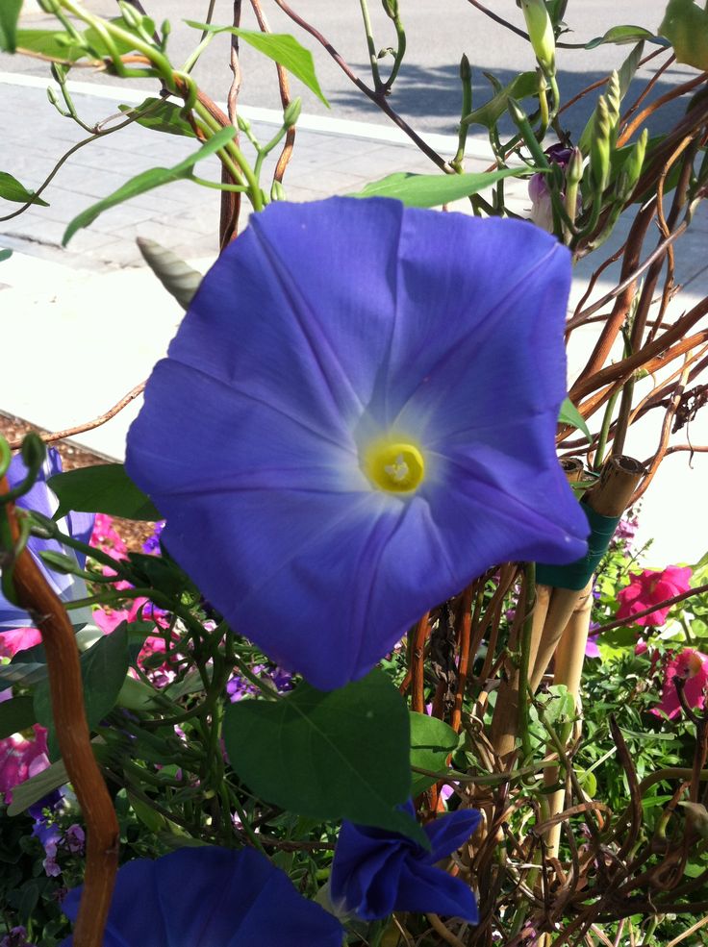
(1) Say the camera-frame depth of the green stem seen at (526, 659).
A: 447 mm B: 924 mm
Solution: A
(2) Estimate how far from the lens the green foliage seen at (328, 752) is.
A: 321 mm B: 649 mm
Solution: A
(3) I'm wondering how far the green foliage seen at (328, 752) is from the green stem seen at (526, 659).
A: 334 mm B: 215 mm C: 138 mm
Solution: C
